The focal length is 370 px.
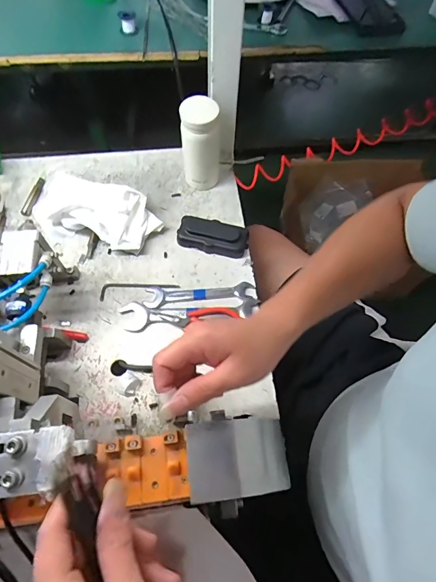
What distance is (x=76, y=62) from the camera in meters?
0.562

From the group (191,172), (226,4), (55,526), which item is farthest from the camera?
(191,172)

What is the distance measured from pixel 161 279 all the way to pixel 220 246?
10.2 centimetres

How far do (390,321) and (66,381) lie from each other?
20.10 inches

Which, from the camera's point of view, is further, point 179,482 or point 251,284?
point 251,284

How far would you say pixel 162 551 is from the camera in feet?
1.139

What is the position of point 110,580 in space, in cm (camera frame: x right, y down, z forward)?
(-6.1, 16.5, 20.9)

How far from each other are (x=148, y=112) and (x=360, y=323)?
1.088 meters

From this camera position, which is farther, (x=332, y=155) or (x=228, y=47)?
(x=332, y=155)

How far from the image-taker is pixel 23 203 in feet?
1.918

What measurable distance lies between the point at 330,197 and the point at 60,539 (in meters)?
1.147

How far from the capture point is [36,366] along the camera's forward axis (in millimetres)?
378

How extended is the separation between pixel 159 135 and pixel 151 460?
1.372 meters

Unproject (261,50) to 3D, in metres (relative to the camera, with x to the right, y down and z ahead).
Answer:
(0.069, -0.376, 0.572)

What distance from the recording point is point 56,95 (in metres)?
1.583

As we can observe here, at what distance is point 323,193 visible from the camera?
45.56 inches

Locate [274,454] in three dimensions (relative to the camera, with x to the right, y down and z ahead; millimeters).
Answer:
(51, 148, 331)

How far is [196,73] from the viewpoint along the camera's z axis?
1.833ft

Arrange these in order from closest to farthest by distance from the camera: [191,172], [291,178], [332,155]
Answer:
[191,172] → [291,178] → [332,155]

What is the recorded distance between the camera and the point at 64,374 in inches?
18.82

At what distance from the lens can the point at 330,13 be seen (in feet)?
2.006

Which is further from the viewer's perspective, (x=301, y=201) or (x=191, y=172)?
(x=301, y=201)

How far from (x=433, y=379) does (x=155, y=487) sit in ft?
0.775
